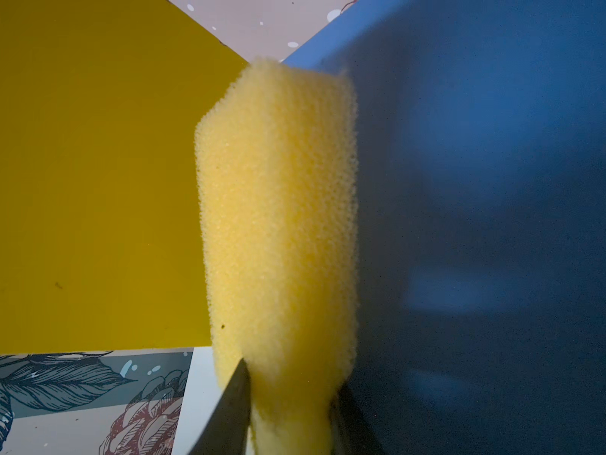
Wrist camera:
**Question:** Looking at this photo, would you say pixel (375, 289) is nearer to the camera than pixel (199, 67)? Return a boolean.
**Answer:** true

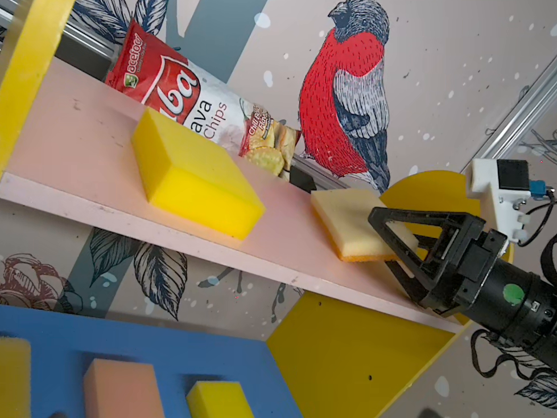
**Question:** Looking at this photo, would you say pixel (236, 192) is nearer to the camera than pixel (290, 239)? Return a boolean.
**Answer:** true

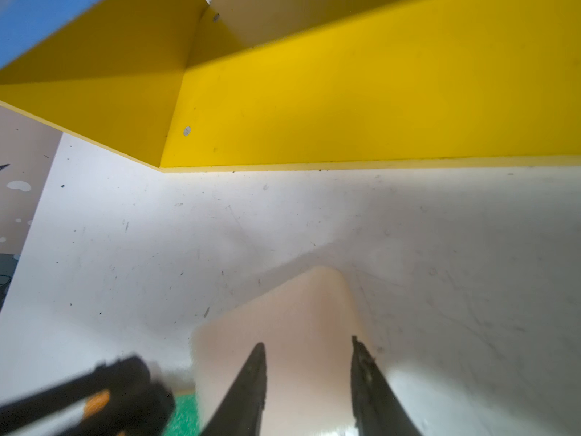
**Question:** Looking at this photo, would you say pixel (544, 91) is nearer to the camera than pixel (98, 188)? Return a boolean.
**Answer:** true

